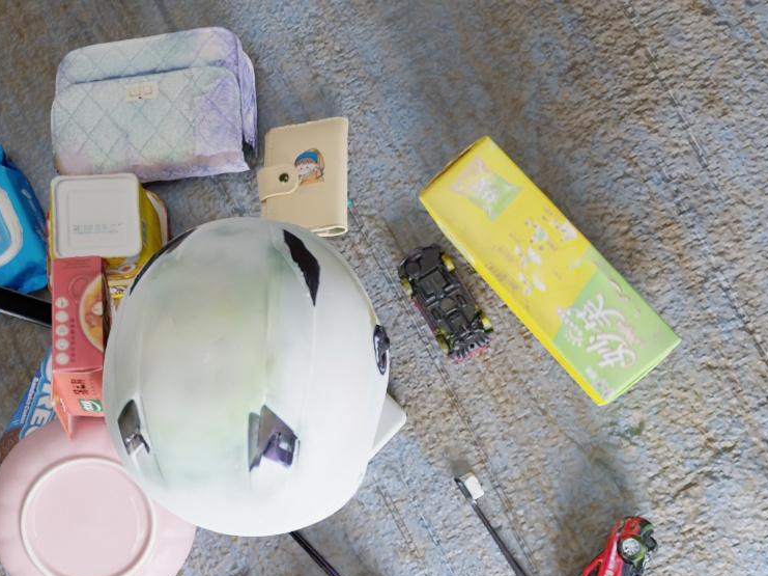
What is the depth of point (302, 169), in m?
0.86
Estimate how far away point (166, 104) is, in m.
0.86
